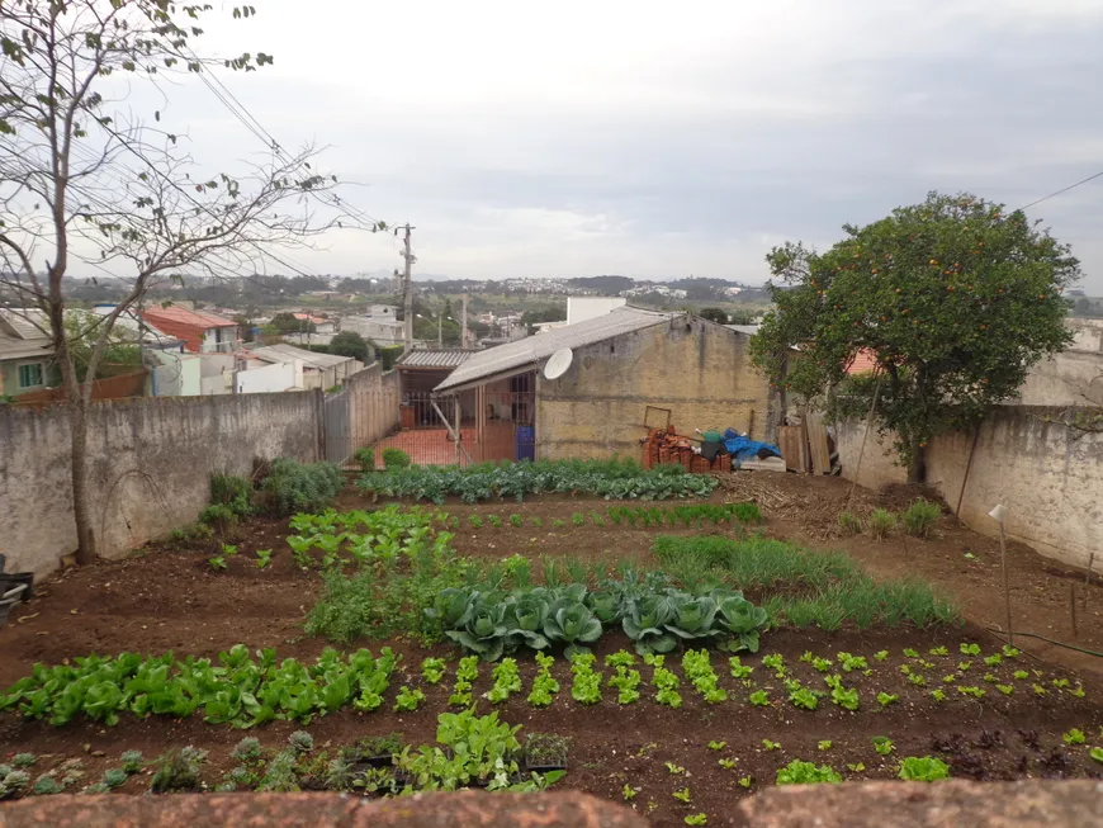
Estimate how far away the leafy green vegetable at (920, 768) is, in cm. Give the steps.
Edge pixels: (899, 769), (949, 769)
Real span ≈ 28.2 cm
Apparent span = 949 − 899 = 50 px
Focal length ≈ 720 px
Distance = focal length × real span / apparent span = 720 × 28.2 / 50 = 406.1 cm
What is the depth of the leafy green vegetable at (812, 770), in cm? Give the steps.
Edge pixels: (775, 779), (842, 777)
Real span ≈ 37.4 cm
Apparent span = √((842 − 775)² + (779 − 777)²) = 67 px
Distance = focal length × real span / apparent span = 720 × 37.4 / 67 = 401.9 cm
